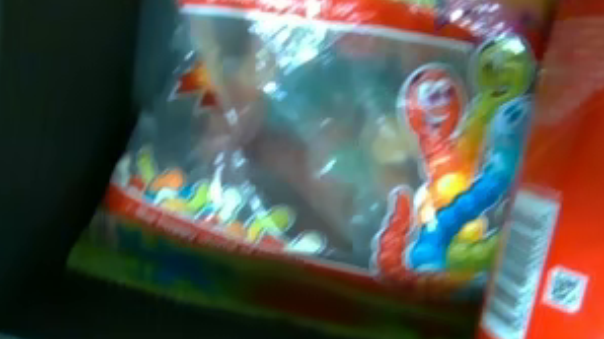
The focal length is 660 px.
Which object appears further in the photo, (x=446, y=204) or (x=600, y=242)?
(x=446, y=204)

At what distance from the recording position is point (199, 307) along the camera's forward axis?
193 millimetres

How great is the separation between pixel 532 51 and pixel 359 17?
46 millimetres

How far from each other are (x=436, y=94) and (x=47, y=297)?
4.69 inches

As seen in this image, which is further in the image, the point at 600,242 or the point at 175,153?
the point at 175,153

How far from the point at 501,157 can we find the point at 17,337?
0.131m

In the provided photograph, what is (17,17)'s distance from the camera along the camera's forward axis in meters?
0.151

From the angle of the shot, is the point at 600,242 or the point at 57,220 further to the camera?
the point at 57,220

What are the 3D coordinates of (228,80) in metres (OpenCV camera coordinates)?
(-0.020, -0.024, 0.182)

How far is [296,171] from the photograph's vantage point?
0.182 meters

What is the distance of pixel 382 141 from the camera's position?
17.8 centimetres

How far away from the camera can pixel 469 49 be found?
172mm

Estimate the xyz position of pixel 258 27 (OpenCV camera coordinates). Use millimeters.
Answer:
(-11, -37, 178)

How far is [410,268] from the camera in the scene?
182 mm

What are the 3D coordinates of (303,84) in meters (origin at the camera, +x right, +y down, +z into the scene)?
(0.000, -0.023, 0.179)

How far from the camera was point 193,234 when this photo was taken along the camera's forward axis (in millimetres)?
190

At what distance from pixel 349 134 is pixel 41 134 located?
7.9 centimetres

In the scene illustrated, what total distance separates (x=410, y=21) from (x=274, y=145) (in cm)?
4.8

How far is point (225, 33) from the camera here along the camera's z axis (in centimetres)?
18.0

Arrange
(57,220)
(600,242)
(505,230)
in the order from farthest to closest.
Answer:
1. (57,220)
2. (505,230)
3. (600,242)

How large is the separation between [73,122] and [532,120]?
0.394ft

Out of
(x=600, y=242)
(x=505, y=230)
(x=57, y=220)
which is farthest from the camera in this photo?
(x=57, y=220)

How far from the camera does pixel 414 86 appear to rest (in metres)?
0.175
